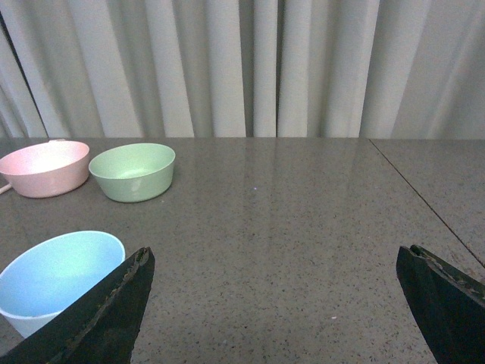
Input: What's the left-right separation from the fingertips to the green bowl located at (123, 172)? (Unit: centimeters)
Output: Left by 19.8 cm.
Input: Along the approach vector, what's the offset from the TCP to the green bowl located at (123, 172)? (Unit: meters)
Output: 0.347 m.
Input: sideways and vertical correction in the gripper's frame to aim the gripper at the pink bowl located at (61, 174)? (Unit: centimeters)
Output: Left by 25.9 cm and down by 12.3 cm.
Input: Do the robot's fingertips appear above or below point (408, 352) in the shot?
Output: Above.
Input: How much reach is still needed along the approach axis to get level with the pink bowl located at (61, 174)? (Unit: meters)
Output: 0.289 m.
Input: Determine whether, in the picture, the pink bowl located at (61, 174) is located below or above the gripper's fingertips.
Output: Above.
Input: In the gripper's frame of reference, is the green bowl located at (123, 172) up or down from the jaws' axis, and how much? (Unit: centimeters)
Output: Down by 15.2 cm.
